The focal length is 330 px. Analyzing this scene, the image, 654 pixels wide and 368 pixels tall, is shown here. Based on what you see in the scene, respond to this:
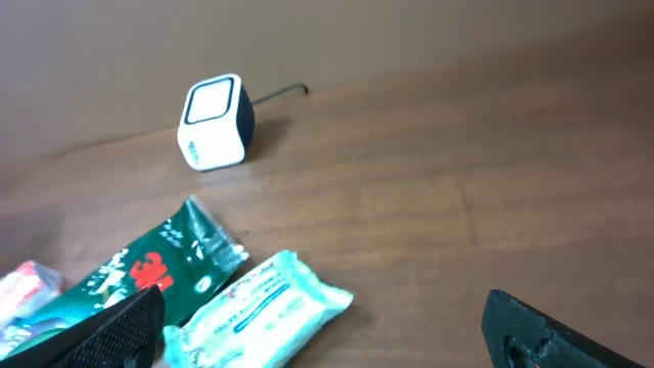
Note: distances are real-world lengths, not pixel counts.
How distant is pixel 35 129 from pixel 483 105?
33.71 inches

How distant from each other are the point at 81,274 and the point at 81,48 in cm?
42.5

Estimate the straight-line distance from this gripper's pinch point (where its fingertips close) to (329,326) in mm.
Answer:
159

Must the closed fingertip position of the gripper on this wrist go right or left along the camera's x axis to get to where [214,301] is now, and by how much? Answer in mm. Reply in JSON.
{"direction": "left", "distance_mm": 78}

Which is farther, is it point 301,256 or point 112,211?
point 112,211

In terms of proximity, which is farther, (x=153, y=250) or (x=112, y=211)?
(x=112, y=211)

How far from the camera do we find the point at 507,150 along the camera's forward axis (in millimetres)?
332

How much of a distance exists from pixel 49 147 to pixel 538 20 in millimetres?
967

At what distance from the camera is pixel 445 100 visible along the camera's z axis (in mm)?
441

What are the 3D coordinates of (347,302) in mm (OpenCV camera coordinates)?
(17, 82, 229)

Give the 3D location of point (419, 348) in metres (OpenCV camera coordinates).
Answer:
(0.061, 0.105, 0.210)

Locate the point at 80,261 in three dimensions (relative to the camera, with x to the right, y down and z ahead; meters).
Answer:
(-0.286, 0.092, 0.386)

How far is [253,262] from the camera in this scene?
0.308 m

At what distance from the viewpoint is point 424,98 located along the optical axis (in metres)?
0.461

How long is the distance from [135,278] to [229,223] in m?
0.102

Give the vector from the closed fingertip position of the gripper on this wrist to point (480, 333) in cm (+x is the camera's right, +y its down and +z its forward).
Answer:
(9.9, 6.0, 11.2)

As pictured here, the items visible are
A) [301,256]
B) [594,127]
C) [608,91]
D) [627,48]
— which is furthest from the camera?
[627,48]

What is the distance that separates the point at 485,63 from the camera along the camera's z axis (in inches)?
19.29

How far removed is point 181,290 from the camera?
11.23 inches

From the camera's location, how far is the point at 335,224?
1.044ft

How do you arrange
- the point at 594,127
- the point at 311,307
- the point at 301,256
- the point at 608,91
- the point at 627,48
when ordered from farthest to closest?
the point at 627,48
the point at 608,91
the point at 594,127
the point at 301,256
the point at 311,307

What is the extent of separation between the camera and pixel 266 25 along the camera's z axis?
1.719ft

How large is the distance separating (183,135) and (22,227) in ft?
0.973

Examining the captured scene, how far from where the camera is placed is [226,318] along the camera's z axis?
225 millimetres

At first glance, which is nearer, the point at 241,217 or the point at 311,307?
the point at 311,307

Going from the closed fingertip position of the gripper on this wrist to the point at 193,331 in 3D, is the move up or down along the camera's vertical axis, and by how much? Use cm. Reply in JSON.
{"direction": "down", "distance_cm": 6.5}

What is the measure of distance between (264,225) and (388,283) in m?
0.149
